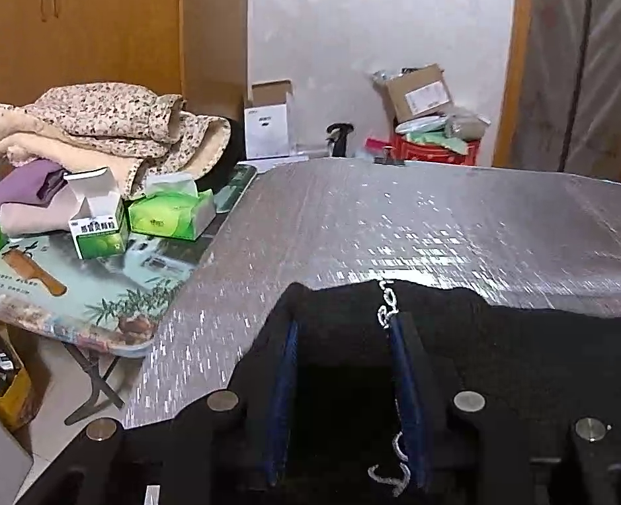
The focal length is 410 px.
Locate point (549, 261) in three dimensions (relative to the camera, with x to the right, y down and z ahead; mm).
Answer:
(254, 14, 379)

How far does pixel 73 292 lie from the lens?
0.537 metres

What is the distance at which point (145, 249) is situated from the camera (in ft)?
2.091

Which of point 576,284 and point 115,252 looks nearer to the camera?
point 576,284

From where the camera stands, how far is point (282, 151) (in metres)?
1.375

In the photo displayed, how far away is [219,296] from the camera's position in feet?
1.151

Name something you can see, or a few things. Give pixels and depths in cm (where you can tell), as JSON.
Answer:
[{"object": "side table", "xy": [40, 315], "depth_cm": 48.5}, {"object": "silver foil sheet", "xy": [483, 216], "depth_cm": 46.5}, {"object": "black garment", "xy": [582, 348]}]

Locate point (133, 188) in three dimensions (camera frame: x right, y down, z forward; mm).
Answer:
(-314, -105, 662)

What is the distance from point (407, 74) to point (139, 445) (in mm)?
1361

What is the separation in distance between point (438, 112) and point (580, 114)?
2.922 feet

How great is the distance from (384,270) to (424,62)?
1.169 metres

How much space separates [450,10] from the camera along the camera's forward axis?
1.151 metres

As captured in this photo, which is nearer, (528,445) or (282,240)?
(528,445)

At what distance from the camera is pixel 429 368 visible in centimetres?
9.1

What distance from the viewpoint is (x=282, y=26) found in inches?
50.26

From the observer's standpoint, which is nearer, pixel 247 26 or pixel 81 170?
pixel 81 170

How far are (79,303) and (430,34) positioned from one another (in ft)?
4.298

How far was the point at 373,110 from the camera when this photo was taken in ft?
4.572
